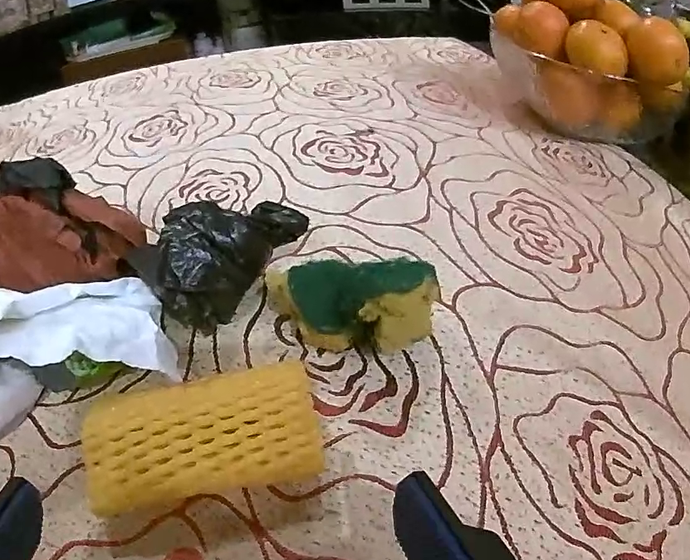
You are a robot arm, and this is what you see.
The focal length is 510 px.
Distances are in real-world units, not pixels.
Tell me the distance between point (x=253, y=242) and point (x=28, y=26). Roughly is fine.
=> 133 cm.
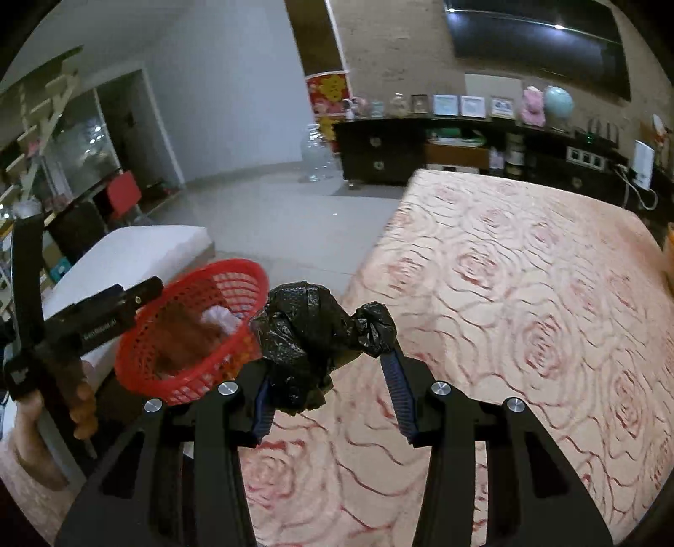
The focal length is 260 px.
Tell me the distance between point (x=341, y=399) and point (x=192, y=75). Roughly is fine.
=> 318 cm.
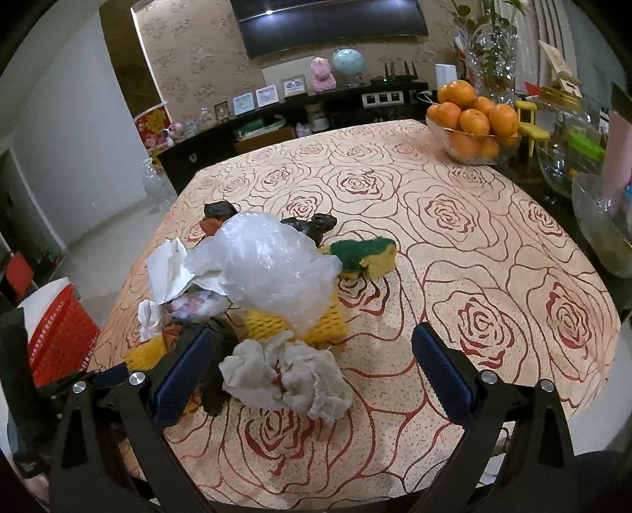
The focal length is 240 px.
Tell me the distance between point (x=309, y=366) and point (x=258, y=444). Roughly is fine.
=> 7 cm.
